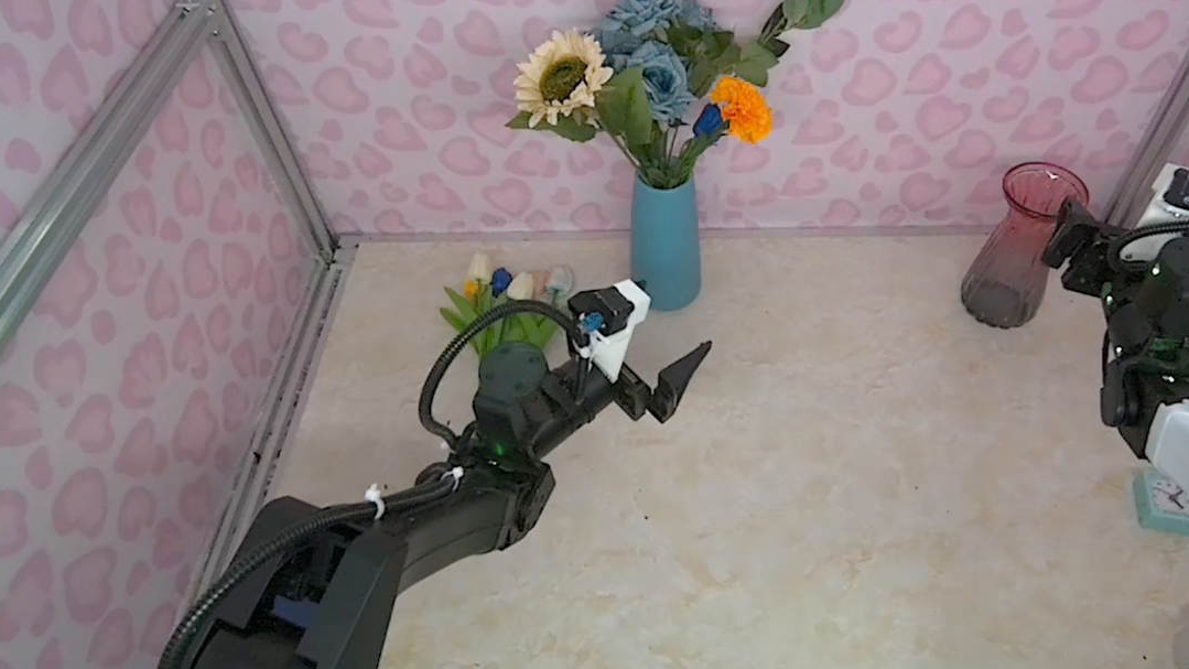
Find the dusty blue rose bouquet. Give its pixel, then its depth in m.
(672, 74), 0.888 m
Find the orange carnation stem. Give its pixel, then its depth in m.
(747, 115), 0.869 m
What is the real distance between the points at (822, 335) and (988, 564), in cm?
35.1
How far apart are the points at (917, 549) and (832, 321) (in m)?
0.330
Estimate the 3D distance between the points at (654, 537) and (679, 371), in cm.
26.7
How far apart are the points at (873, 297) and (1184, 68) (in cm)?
48.4
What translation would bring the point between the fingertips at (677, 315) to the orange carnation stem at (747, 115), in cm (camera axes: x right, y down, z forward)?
7.4, -21.1, 4.5
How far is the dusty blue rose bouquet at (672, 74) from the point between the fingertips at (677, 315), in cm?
26.7
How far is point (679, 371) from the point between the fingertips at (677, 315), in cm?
8.3
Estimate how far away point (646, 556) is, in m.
0.918
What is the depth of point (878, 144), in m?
1.150
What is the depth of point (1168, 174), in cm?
73.4
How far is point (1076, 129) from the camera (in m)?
1.137
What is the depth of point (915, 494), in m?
0.967
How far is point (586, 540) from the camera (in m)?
0.931
